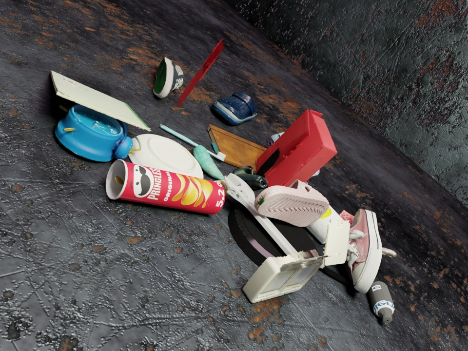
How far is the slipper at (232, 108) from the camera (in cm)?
144.9
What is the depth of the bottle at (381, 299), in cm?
100.5
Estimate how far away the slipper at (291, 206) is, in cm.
97.8
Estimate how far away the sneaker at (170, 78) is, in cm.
128.1
